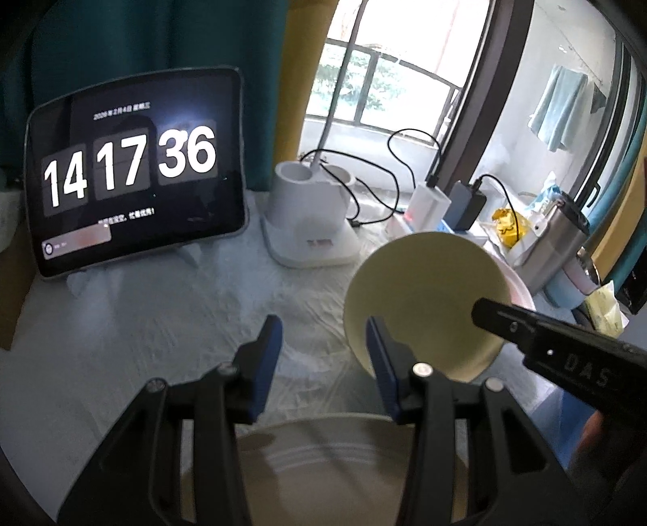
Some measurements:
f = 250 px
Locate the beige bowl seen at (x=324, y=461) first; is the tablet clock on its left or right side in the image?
left

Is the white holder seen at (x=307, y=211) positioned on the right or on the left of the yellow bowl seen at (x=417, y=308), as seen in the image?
left

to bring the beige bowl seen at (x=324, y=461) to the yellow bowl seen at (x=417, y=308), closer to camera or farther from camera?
farther

